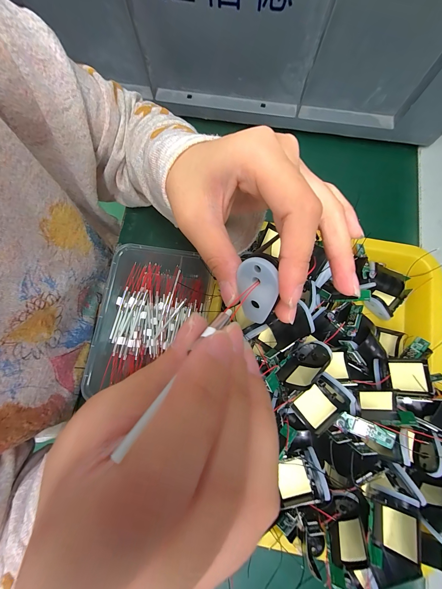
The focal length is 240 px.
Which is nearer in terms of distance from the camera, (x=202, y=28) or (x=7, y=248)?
(x=7, y=248)

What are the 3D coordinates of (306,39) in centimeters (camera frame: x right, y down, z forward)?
(8.8, -26.4, 25.2)

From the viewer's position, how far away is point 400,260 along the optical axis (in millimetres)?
294

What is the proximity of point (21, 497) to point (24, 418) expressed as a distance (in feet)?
0.20

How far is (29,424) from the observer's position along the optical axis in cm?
20.8

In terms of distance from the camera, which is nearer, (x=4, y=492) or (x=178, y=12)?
(x=4, y=492)

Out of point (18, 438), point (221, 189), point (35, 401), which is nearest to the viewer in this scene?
point (221, 189)

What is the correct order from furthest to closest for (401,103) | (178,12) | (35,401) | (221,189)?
(401,103)
(178,12)
(35,401)
(221,189)

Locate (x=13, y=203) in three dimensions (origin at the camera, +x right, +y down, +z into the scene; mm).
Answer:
(-163, -72, 191)

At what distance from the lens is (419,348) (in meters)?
0.25

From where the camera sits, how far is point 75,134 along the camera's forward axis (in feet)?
0.69

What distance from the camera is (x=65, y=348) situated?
24.9 centimetres

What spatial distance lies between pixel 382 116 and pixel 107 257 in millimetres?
412

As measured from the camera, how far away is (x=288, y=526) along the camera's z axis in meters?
0.21

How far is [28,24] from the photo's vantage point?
0.18 m

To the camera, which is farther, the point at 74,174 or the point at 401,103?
the point at 401,103

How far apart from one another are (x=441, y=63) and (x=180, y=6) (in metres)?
0.28

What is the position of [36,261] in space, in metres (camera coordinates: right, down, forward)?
(-0.156, -0.028, 0.206)

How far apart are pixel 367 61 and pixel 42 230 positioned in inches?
15.52

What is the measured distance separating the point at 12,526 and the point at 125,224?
30.2 cm

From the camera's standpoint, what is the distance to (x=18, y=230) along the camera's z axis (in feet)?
0.62

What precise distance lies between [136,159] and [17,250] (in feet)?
0.42

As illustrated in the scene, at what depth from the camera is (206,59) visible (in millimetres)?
286
